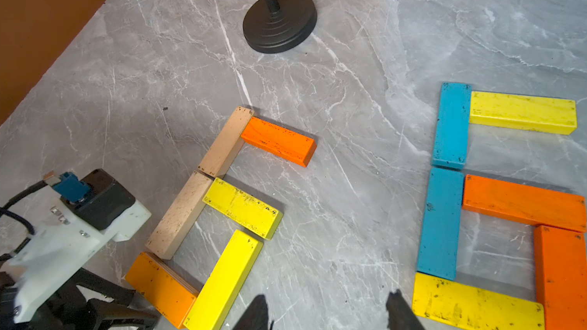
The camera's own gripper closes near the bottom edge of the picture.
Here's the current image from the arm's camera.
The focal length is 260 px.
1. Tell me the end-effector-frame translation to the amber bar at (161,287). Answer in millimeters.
The TCP reaches the amber bar at (161,287) after a tool-frame translation of 170 millimeters to the left, 136 millimeters down and 118 millimeters forward.
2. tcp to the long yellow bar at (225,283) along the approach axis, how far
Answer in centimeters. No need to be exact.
Looks like 11 centimeters.
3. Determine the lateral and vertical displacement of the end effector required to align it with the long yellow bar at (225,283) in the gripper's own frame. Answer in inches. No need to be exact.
Aligning the claw with the long yellow bar at (225,283) in the gripper frame takes 4 inches to the left and 5 inches down.
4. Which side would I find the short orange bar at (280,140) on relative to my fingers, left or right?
It's left for the short orange bar at (280,140).
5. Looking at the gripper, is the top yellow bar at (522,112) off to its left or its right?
From what I can see, right.
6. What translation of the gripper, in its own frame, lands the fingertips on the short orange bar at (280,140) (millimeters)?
The gripper should go 58 millimeters to the left, 27 millimeters down and 217 millimeters forward.
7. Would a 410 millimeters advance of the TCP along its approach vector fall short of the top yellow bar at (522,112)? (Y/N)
N
